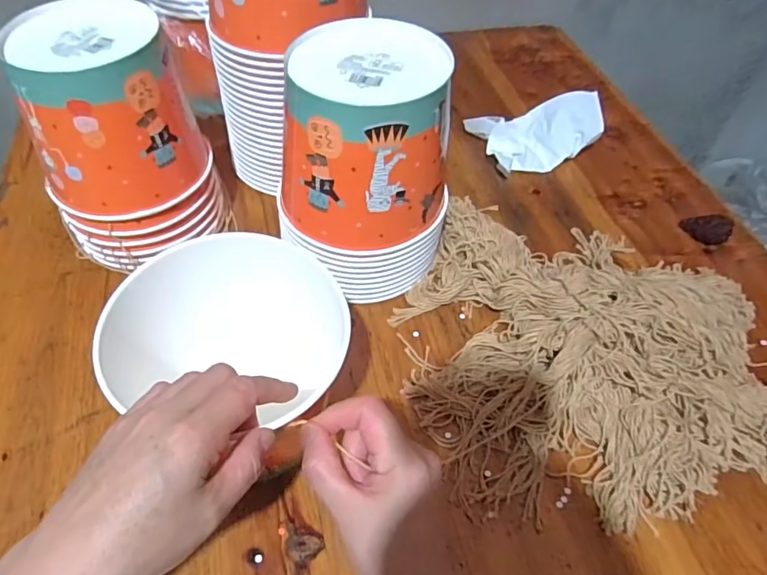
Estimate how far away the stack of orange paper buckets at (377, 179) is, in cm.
45.8
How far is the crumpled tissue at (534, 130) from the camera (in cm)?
63.0
